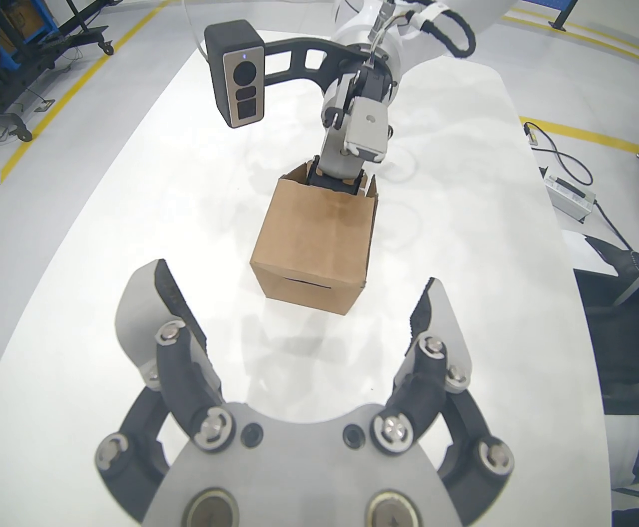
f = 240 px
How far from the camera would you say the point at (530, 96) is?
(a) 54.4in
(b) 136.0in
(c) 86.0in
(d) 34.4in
(a)
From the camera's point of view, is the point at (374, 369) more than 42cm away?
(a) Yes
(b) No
(b)
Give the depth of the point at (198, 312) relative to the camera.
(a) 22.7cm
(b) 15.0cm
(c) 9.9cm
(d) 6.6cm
(a)
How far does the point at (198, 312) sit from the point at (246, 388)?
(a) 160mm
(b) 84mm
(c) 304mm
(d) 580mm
(b)
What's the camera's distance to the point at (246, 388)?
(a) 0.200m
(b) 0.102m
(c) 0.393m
(a)
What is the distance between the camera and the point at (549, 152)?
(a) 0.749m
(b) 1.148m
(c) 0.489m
(b)
